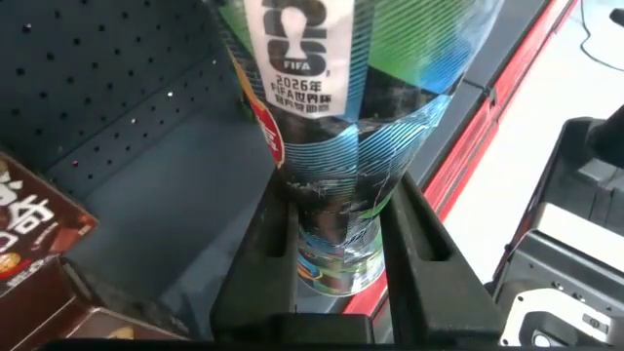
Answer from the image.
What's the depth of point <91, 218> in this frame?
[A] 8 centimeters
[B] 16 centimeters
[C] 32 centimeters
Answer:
C
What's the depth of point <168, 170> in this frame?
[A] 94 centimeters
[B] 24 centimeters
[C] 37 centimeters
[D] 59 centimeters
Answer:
C
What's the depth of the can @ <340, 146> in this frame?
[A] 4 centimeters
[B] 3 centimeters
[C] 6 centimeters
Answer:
C
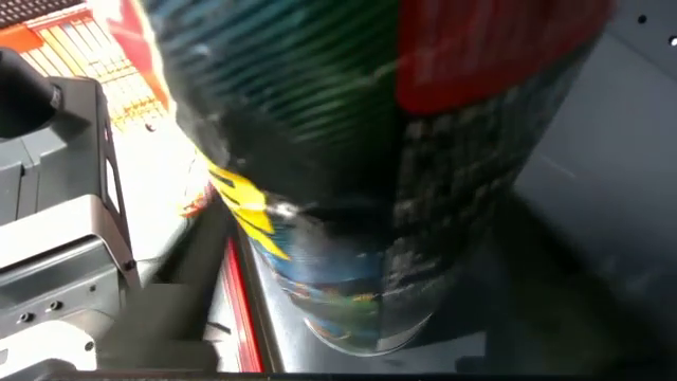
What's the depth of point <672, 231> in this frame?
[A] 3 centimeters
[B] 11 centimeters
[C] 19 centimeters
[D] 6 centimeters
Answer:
C
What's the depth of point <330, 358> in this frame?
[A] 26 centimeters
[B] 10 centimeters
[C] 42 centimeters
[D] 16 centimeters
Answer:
D
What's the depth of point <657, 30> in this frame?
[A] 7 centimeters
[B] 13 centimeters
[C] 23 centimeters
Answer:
C
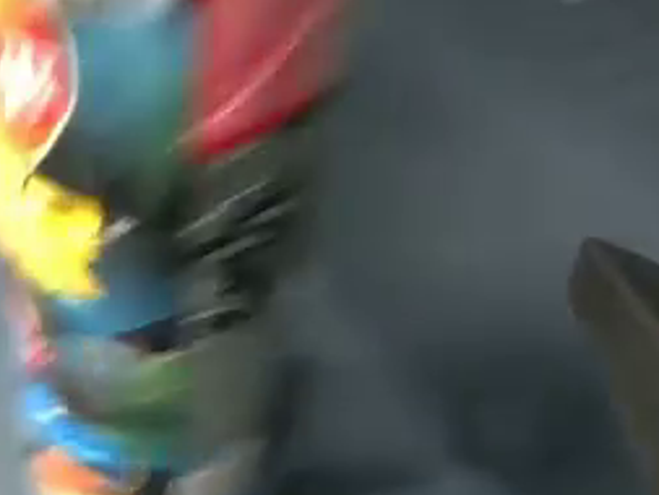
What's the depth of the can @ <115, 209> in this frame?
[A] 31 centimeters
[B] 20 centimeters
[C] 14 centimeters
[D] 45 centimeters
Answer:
C
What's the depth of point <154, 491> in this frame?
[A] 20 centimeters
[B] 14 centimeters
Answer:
A
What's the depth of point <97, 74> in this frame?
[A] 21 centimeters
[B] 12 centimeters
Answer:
B
